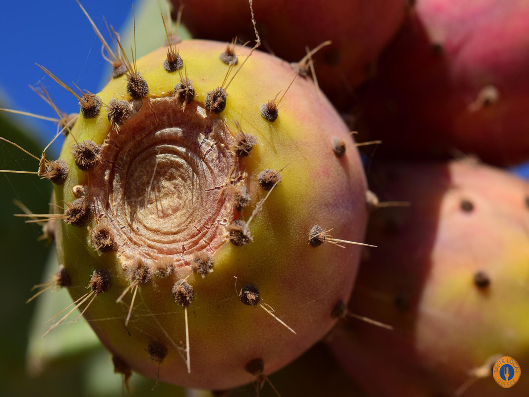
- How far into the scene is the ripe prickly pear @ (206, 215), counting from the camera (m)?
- 0.119m
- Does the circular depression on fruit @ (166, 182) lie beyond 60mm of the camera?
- Yes
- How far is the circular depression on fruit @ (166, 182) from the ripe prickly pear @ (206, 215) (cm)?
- 0.8cm
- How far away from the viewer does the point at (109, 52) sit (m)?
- 0.133m
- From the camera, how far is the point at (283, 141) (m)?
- 0.122m
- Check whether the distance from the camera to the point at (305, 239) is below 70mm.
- No
